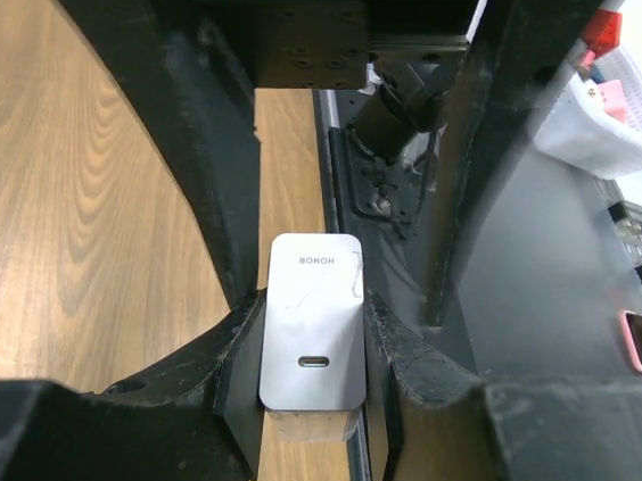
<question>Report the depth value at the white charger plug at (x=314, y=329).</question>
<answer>About 5.0 inches from the camera.</answer>
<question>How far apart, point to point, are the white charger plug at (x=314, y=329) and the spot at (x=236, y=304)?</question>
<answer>My estimate is 1.0 inches.</answer>
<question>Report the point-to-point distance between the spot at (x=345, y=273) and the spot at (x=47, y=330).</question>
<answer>Around 8.4 inches, point to point.</answer>
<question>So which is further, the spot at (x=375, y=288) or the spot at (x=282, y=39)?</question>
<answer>The spot at (x=375, y=288), I'd say.</answer>
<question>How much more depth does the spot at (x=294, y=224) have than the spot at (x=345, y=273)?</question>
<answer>My estimate is 9.9 inches.</answer>
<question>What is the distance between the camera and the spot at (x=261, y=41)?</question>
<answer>4.8 inches from the camera.</answer>
